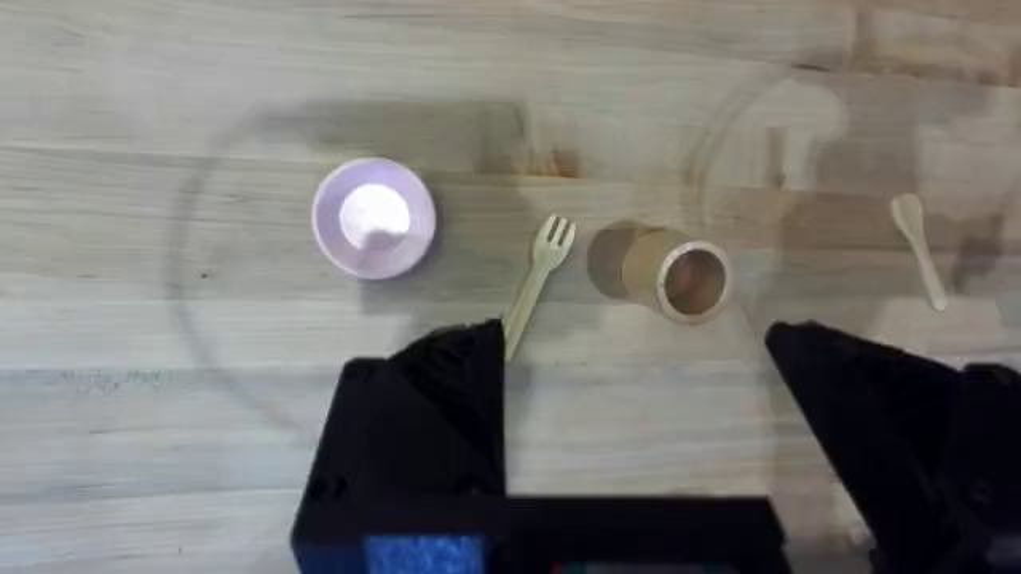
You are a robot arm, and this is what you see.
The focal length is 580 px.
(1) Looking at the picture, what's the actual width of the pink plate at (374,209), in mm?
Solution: 79 mm
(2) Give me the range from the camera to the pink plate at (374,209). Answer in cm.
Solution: That's 39 cm.
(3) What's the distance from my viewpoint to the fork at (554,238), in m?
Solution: That's 0.42 m.
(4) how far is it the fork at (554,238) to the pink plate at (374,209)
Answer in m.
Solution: My estimate is 0.13 m.
